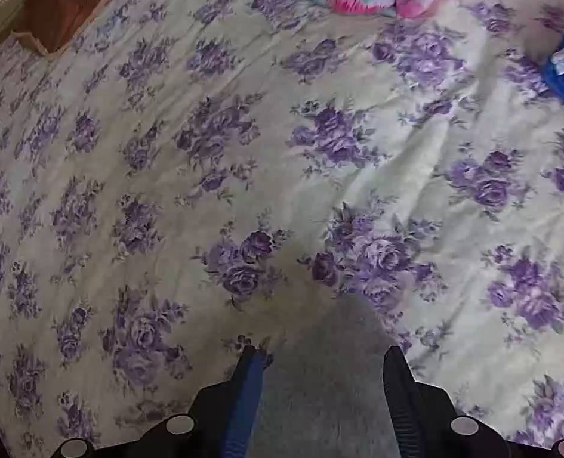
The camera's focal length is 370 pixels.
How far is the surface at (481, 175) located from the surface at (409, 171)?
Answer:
47 millimetres
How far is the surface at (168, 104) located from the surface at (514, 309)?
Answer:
307 millimetres
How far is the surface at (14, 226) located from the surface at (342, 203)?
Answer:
353 millimetres
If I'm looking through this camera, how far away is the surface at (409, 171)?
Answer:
219 millimetres
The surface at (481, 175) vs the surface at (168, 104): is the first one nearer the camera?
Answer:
yes
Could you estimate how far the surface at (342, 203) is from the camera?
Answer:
223 millimetres
